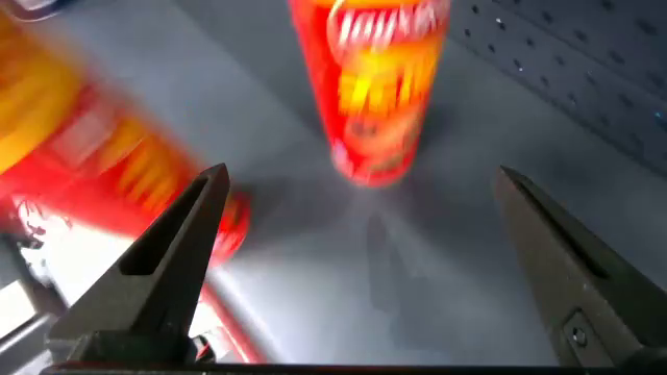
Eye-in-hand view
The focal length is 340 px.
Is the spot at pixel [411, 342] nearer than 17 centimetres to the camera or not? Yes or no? No
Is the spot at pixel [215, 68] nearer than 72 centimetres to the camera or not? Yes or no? Yes
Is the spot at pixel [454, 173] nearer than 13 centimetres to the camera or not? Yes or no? No
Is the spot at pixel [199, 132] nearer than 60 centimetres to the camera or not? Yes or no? Yes
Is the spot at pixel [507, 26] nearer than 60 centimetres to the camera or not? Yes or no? Yes
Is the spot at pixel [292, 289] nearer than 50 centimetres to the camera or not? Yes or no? Yes
